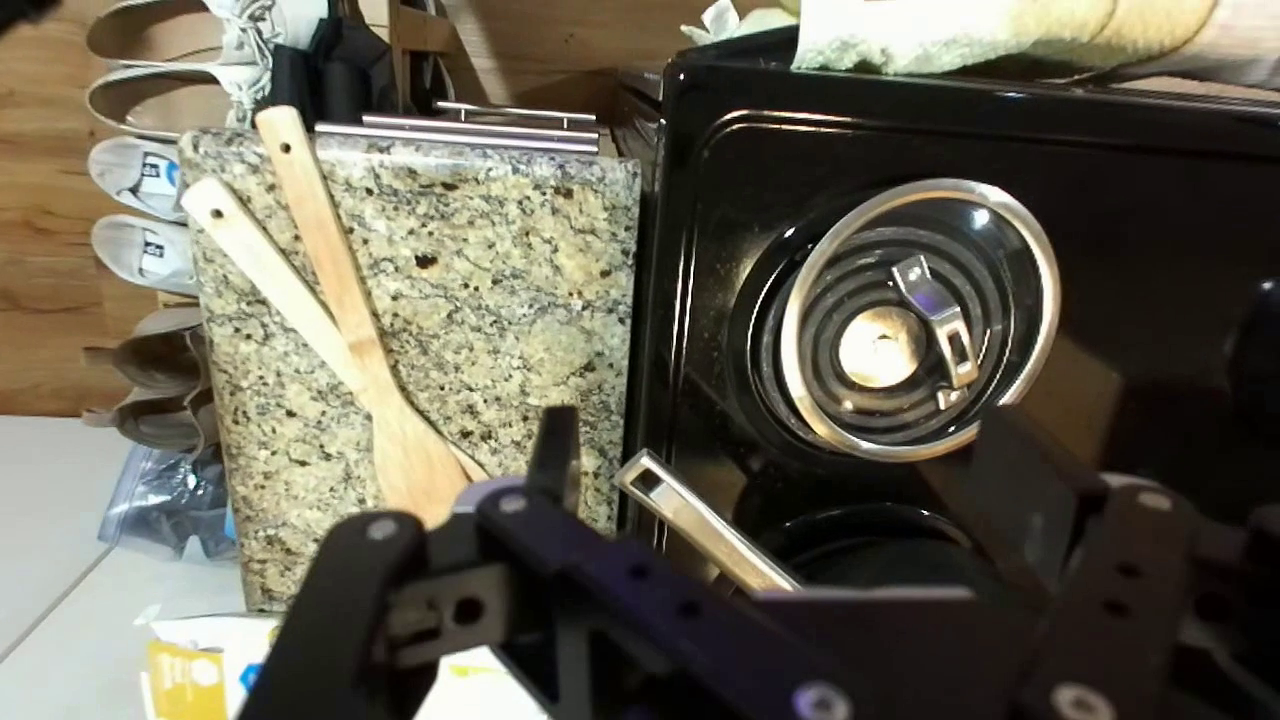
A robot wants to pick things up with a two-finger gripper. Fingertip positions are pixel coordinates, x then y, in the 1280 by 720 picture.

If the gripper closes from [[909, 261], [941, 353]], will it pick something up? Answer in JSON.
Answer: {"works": false, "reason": "finger_hits_object"}

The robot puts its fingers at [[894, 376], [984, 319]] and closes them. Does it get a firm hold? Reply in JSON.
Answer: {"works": true}

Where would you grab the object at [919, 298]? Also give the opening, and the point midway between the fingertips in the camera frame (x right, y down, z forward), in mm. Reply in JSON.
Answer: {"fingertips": [[896, 331], [959, 297]], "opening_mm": 41, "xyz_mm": [165, -28, 427]}

